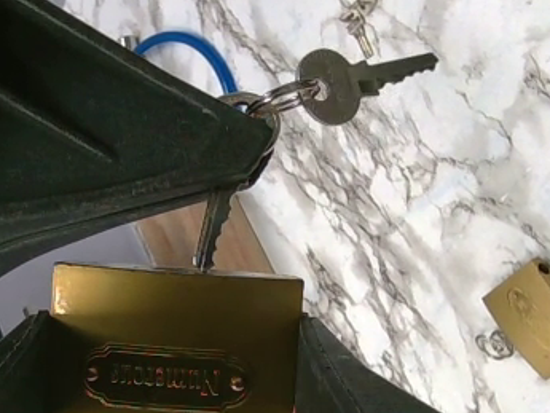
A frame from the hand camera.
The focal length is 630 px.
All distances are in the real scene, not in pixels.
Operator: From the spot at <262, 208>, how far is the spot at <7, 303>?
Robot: ~38.8 cm.
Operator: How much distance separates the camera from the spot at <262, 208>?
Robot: ~65.6 cm.
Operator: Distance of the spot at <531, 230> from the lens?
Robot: ~42.8 cm.
